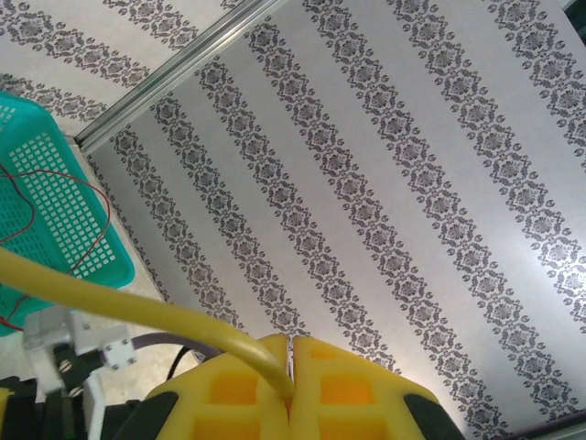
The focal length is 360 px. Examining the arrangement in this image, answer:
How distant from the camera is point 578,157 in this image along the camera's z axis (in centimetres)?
63.0

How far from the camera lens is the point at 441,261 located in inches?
27.96

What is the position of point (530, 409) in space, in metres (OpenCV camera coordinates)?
(0.480, 0.367, 0.702)

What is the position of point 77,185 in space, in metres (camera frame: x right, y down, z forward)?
(-0.357, -0.064, 0.609)

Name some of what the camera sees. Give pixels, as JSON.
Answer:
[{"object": "thin yellow cable", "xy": [137, 307]}]

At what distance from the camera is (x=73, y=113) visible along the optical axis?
76.7cm

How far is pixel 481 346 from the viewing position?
0.711 meters

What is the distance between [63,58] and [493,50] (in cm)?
76.1

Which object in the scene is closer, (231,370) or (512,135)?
(231,370)

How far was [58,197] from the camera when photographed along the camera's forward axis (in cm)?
61.1

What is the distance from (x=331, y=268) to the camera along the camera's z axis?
0.767 metres

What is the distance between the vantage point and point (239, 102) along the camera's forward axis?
77.6 cm

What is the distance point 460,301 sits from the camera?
0.711 meters

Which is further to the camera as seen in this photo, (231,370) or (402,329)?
(402,329)

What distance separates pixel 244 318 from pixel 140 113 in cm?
53.4

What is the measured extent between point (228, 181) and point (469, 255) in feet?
1.707

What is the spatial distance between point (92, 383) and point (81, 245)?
1.416 ft
